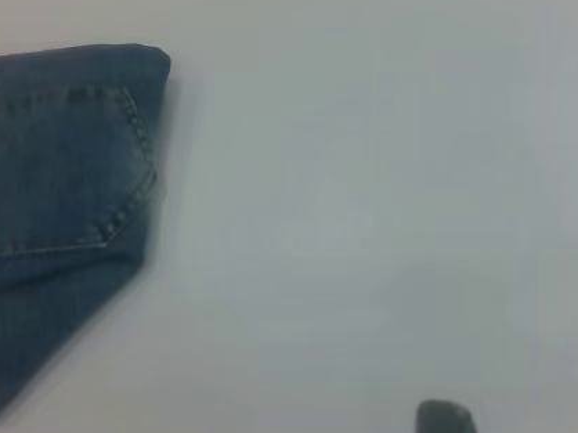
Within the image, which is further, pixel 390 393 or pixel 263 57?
pixel 263 57

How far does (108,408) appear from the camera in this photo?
1.461ft

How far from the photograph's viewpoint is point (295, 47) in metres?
0.573

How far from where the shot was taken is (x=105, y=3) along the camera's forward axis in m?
0.628

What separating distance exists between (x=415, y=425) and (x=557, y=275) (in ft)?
0.372

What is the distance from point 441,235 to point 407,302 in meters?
0.046

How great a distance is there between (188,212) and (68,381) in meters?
0.119

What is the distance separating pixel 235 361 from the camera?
448 mm

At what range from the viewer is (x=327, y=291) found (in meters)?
0.464

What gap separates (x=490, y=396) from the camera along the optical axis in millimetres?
415

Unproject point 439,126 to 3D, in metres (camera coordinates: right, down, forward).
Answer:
(0.092, -0.056, 0.515)

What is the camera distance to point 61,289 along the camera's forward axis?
48.5cm

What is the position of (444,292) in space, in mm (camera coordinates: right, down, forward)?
(84, 41, 451)

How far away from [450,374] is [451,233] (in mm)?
85

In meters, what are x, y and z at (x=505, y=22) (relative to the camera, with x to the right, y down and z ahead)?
(0.143, -0.129, 0.555)

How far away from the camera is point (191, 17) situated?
0.605m

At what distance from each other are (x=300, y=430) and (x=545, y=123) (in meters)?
0.236

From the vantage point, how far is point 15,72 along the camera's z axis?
595mm

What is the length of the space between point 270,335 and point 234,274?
0.045 metres
